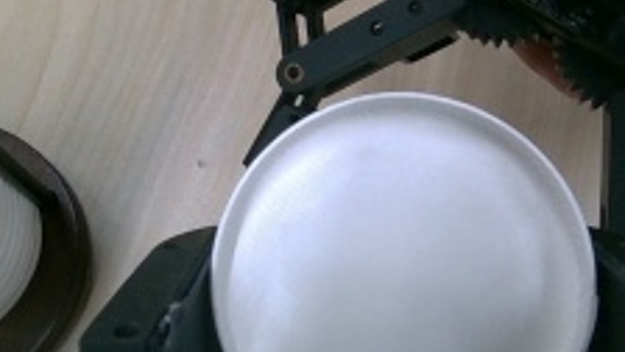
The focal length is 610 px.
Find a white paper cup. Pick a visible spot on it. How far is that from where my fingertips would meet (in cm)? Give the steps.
Where the fingertips would meet: pixel (389, 272), depth ≈ 11.4 cm
White paper cup: pixel (405, 275), depth ≈ 8.7 cm
Forward = object depth - fingertip depth = 8.7 - 11.4 = -2.7 cm
Right of the fingertips ≈ 0.0 cm
Down from the fingertips ≈ -0.1 cm
Distance = sqrt(forward^2 + right^2 + down^2) = sqrt((-2.7)^2 + 0.0^2 + (-0.1)^2) = 2.7 cm
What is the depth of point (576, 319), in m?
0.086
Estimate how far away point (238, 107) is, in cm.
25.2
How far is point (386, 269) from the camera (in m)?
0.087
